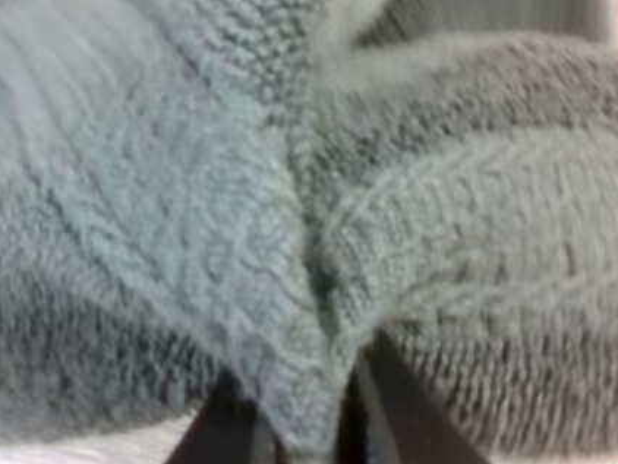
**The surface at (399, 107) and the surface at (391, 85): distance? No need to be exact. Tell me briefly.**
About 7mm.

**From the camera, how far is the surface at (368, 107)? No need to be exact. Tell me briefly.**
Roughly 163mm from the viewpoint.

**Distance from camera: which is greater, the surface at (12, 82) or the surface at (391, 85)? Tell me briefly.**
I'd go with the surface at (12, 82).

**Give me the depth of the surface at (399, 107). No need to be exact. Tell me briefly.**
Close to 164mm.

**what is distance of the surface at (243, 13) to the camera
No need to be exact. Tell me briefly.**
162mm, roughly.

